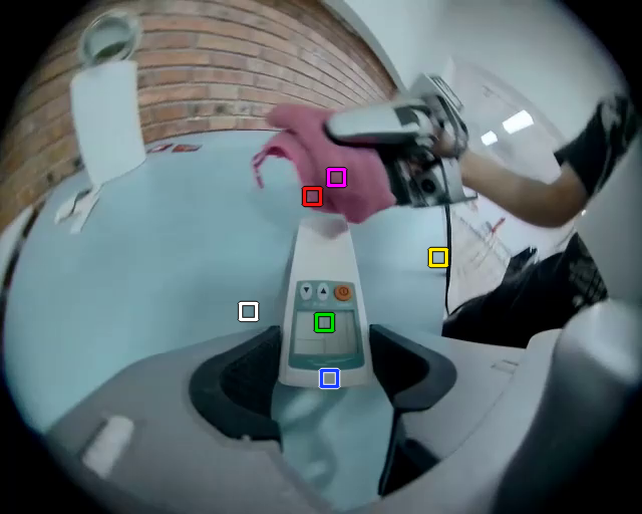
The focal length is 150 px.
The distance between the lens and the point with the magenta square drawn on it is 10 cm.
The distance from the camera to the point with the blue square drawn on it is 8 cm.
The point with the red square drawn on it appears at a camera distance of 11 cm.
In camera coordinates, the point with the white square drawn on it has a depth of 10 cm.
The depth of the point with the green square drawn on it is 10 cm.
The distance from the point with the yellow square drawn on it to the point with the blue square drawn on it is 28 cm.
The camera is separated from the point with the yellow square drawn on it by 25 cm.
